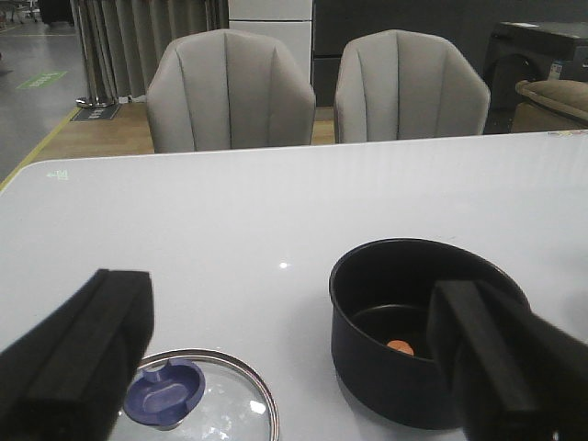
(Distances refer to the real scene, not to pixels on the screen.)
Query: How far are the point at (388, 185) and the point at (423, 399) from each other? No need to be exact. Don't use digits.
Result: Forty-nine centimetres.
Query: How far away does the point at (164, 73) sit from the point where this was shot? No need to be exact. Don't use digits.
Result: One hundred twenty-five centimetres.
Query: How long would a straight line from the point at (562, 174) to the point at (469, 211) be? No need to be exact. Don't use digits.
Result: Twenty-six centimetres.
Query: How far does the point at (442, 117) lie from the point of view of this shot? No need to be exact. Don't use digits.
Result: One hundred forty-two centimetres.
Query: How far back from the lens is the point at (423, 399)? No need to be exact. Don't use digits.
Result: Thirty-five centimetres.
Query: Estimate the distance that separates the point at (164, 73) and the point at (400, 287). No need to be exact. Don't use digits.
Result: One hundred centimetres.
